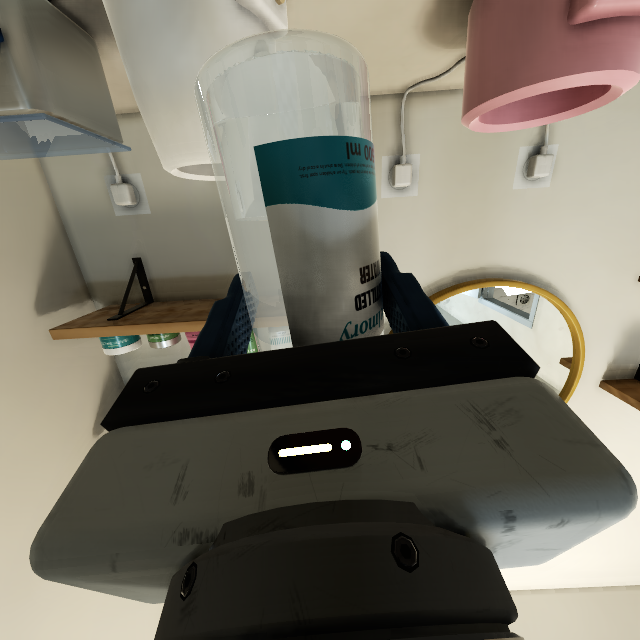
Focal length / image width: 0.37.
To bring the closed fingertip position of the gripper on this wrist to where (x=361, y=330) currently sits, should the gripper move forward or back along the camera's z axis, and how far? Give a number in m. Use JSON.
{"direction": "back", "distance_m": 0.043}

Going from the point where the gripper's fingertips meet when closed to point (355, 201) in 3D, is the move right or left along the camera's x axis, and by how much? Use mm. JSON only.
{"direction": "right", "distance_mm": 18}

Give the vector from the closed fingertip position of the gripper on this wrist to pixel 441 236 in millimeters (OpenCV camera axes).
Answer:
(279, -162, 431)

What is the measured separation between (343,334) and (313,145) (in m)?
0.071

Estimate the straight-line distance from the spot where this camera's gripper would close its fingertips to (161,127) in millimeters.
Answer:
196

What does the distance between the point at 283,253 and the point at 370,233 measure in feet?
0.127

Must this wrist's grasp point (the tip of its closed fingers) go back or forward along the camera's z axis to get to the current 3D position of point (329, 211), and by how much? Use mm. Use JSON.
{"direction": "back", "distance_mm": 65}

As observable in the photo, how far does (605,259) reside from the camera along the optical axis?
0.613 meters

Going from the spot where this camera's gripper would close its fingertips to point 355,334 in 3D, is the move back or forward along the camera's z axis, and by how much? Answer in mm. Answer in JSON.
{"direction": "back", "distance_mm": 44}

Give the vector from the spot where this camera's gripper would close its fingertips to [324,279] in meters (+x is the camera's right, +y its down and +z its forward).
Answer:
(0.006, 0.011, -0.057)

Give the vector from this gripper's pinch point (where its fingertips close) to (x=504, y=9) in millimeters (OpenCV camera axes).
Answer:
(170, -252, 74)

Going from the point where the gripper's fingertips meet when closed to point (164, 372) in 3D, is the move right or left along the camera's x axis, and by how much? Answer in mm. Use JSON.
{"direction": "left", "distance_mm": 42}

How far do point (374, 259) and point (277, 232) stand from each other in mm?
45

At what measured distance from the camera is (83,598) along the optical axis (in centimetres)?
57.5

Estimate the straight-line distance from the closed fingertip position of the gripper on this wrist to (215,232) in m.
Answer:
0.512

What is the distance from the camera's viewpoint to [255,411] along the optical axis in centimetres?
6.4

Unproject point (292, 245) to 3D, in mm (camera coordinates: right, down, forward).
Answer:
(-10, -28, 99)

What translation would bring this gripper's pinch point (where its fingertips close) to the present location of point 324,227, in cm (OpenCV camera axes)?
(0.6, -0.8, -6.3)

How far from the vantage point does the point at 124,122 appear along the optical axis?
514 mm

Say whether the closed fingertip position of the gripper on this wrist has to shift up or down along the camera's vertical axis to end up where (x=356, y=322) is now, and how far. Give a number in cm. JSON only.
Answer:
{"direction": "down", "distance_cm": 2.8}
